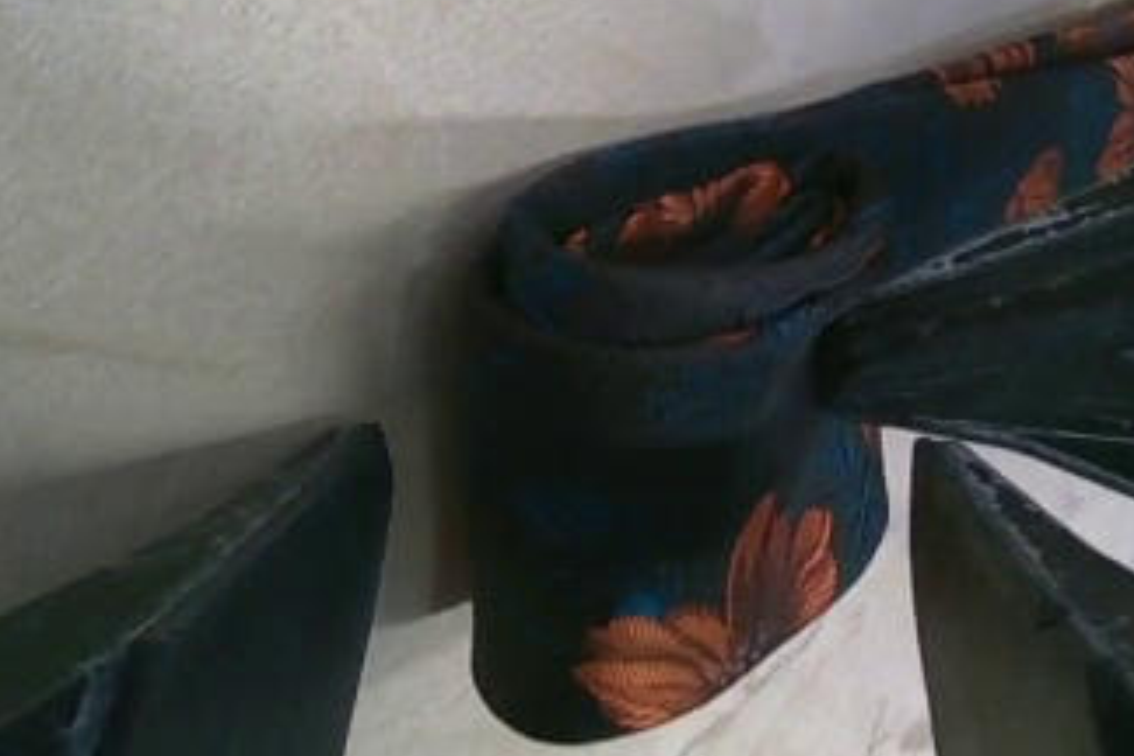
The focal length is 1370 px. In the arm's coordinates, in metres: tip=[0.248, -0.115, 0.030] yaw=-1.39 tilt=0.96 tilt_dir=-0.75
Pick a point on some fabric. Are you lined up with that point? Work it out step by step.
Fabric: pixel (673, 505)
Where the gripper would land if lowered straight down: (640, 460)
Offset right in the picture: about 0.001 m
Offset up in the picture: about -0.004 m
Picture right, in the arm's axes = (cos(yaw), sin(yaw)) = (cos(-1.39), sin(-1.39)) = (0.180, -0.984)
Picture up, in the arm's axes = (-sin(yaw), cos(yaw)) = (0.984, 0.180)
Move = offset right * picture right + offset up * picture up = 0.001 * (0.180, -0.984) + (-0.004) * (0.984, 0.180) = (-0.004, -0.002) m
Target = tip + move = (0.248, -0.115) + (-0.004, -0.002) = (0.244, -0.117) m
Length of the move = sqrt((-0.004)^2 + (-0.002)^2) = 0.004 m
Lined up (within 0.02 m)? 0.004 < 0.02, so yes
